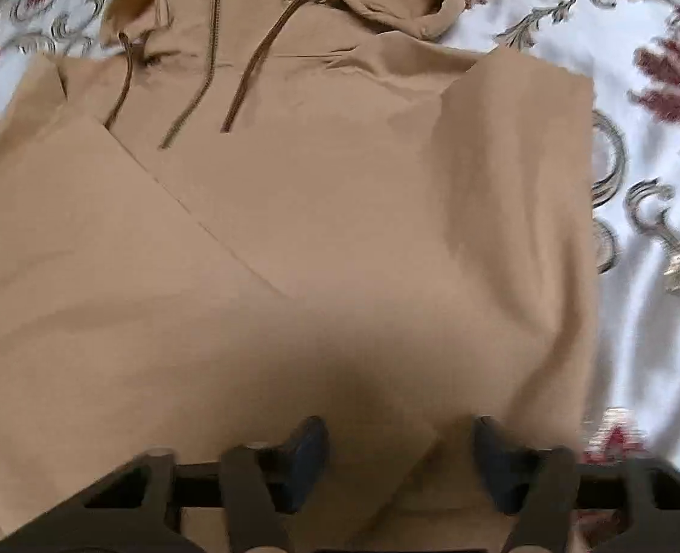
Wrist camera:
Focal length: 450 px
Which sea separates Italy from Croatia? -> The Adriatic Sea
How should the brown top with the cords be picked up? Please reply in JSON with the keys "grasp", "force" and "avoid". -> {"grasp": "pinch the fabric at an edge", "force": "gentle", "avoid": "snagging the cords or the zip"}
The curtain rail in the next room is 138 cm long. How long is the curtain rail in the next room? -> The curtain rail is 138 cm long.
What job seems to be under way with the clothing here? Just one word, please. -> Folding
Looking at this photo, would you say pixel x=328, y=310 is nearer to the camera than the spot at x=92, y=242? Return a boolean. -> true
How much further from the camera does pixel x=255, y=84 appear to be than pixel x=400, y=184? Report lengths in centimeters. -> 4.2
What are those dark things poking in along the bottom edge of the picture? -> They are the black fingers of a gripper.
